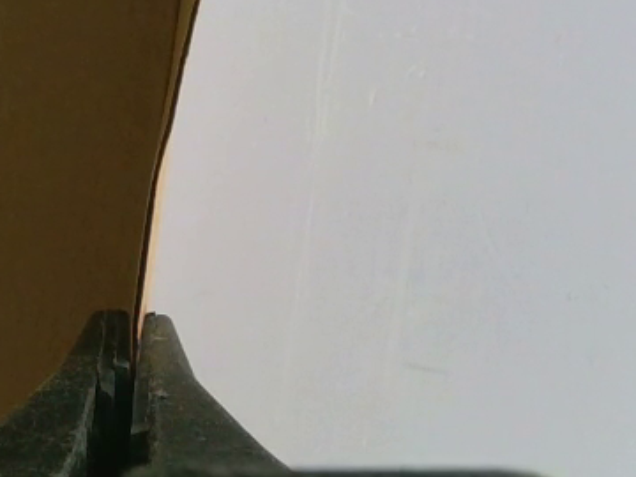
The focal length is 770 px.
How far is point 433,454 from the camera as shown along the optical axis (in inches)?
20.33

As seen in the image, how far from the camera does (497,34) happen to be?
1.690 ft

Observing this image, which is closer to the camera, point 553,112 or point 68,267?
point 68,267

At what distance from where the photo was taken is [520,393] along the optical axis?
510mm

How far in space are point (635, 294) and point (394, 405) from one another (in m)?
0.16

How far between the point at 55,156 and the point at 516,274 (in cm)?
40.2

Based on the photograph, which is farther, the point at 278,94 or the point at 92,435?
the point at 278,94

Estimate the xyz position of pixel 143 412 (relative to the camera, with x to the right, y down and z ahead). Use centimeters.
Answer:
(-2.1, 2.1, 9.1)

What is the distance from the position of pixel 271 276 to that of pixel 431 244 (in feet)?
0.35

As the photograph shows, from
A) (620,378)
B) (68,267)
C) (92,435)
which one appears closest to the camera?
(92,435)

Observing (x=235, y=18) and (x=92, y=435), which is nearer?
(x=92, y=435)

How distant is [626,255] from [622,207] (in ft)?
0.09

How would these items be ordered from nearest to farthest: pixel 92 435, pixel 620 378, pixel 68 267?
pixel 92 435 → pixel 68 267 → pixel 620 378

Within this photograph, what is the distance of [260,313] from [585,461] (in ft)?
0.71

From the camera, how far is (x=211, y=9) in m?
0.52

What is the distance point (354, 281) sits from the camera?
524mm

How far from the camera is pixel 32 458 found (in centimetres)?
7.4

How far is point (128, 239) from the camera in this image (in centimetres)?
15.4

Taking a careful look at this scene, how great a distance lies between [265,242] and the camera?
0.52 meters

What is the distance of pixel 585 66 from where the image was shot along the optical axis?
507mm

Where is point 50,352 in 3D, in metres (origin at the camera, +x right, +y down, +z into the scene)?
(-0.057, 0.024, 0.155)

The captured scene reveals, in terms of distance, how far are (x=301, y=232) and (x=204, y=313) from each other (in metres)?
0.09

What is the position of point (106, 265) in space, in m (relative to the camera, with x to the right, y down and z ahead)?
(-0.044, 0.006, 0.154)
